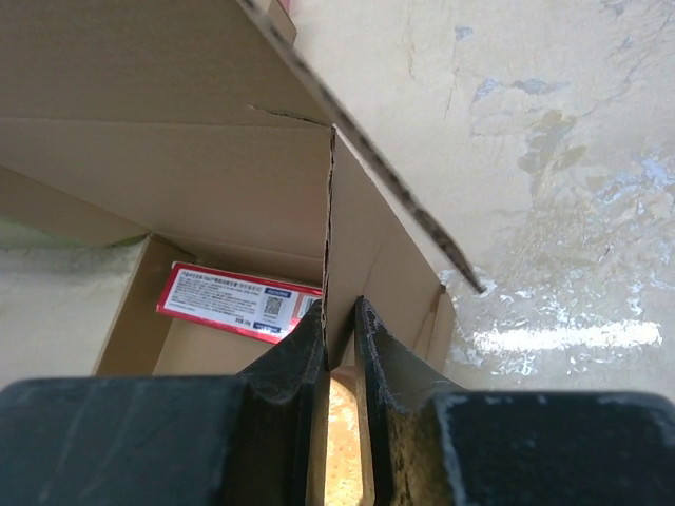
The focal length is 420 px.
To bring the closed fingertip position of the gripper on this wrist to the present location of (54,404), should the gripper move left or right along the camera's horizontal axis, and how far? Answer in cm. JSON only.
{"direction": "left", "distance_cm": 2.2}

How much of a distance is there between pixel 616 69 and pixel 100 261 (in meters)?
0.531

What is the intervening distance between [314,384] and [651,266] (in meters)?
0.283

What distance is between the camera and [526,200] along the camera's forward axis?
1.035 feet

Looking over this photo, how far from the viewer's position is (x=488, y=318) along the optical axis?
0.299 m

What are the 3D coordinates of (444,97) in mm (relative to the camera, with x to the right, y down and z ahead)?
(88, -145, 369)

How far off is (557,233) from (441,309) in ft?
0.334

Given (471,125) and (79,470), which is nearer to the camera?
(79,470)

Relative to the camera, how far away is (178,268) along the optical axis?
0.358 meters

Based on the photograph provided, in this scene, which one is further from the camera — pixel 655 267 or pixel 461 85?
pixel 461 85

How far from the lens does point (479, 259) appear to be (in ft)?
1.032

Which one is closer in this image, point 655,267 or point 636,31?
point 655,267

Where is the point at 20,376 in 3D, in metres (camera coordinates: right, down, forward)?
(-0.360, 0.130, 0.454)

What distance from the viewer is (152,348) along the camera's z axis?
0.373m

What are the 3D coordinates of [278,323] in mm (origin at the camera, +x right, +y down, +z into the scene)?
(-50, 47, 310)

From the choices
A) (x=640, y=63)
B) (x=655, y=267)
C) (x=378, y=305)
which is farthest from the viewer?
(x=640, y=63)

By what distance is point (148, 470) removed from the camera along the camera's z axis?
30 mm

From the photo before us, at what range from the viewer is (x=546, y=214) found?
1.007 ft

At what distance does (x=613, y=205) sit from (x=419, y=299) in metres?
0.168

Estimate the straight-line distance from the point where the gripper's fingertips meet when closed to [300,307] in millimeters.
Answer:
162

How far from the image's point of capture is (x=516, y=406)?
3.3cm

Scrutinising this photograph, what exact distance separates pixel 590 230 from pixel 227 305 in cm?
27.6

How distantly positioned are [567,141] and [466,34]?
0.481ft

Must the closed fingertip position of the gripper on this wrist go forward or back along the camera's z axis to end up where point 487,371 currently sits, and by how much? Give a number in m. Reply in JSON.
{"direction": "forward", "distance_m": 0.140}

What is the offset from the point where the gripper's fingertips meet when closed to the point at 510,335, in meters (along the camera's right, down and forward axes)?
(0.117, 0.036, 0.141)

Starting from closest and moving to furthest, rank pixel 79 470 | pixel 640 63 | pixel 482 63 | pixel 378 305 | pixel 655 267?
pixel 79 470
pixel 378 305
pixel 655 267
pixel 640 63
pixel 482 63

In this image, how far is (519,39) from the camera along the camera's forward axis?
0.360 meters
